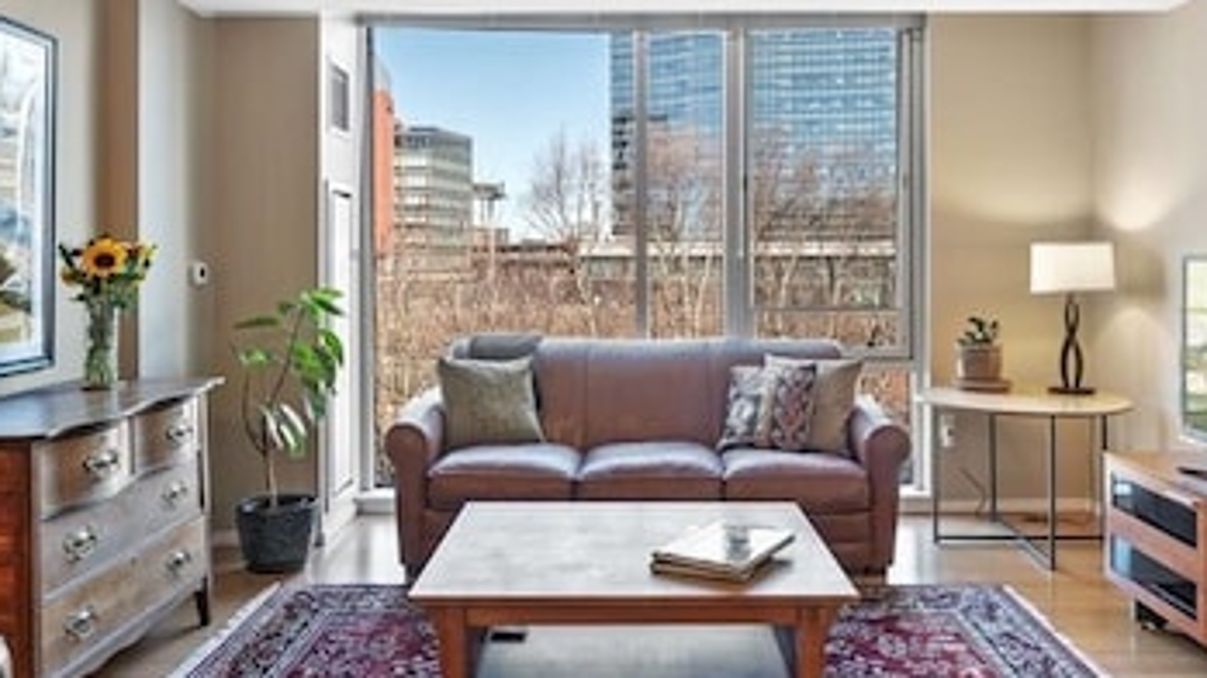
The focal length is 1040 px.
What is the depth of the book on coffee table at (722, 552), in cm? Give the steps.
Edge pixels: (650, 565), (794, 534)
True span ~ 38.6 cm
Span in pixels = sqrt((794 - 650)**2 + (565 - 534)**2) = 147 px
Distance = focal length * true span / span in pixels = 1040 * 38.6 / 147 = 273.1 cm
